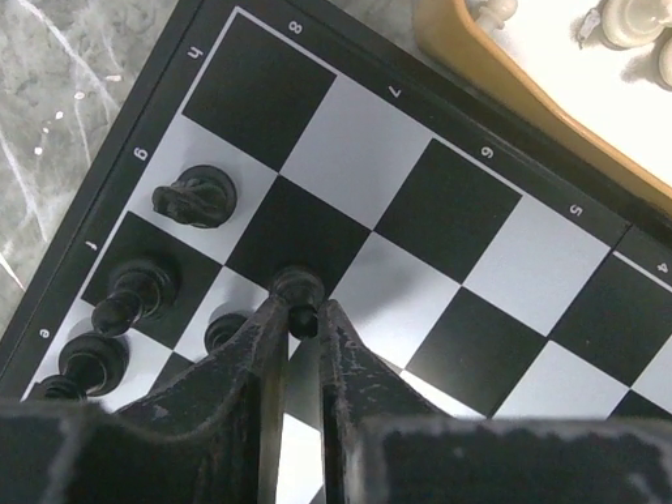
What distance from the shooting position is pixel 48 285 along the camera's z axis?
0.166 m

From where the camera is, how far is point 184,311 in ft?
0.554

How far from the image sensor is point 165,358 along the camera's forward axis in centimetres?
17.3

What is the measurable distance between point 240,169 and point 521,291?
0.296ft

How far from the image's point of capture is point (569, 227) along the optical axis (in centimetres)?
16.5

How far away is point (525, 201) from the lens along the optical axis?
0.163 m

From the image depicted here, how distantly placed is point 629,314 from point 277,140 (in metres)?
0.118

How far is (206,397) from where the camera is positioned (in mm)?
82

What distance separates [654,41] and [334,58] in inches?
3.62

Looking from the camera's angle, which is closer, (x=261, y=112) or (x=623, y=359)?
(x=261, y=112)

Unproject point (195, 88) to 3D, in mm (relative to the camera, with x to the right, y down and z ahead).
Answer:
(-39, -45, 154)

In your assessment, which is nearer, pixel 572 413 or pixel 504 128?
pixel 504 128

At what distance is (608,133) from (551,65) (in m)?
0.028

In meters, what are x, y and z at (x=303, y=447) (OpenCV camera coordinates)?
(-0.010, 0.062, 0.180)

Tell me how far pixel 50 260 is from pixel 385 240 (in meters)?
0.099

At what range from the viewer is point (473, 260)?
167 mm

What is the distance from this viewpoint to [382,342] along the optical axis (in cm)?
17.3

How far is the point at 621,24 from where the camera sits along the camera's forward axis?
0.159 metres

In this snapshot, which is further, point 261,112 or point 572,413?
point 572,413

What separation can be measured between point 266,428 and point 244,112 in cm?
9.2

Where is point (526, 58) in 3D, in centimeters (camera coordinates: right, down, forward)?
(5.7, -5.8, 16.7)
